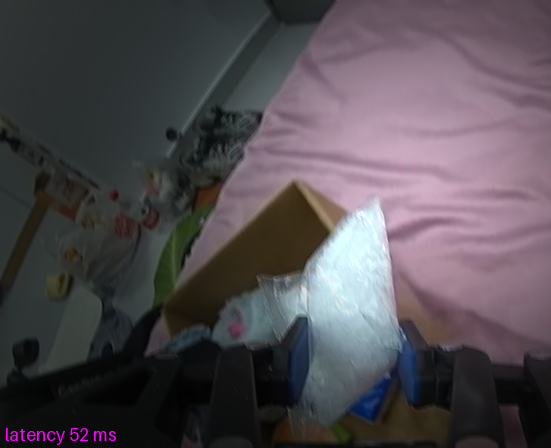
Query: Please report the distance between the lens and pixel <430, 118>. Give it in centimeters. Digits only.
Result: 35.8
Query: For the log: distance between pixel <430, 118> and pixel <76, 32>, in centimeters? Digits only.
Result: 117.3
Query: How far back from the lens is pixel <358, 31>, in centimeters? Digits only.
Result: 47.5
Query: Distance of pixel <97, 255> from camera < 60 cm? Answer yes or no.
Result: no
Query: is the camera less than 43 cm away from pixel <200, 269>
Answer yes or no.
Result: yes
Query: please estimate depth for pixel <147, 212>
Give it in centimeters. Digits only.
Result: 132.8
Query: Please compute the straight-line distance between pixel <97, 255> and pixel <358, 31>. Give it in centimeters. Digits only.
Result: 114.5
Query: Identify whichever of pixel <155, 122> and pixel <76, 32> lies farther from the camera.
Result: pixel <155, 122>
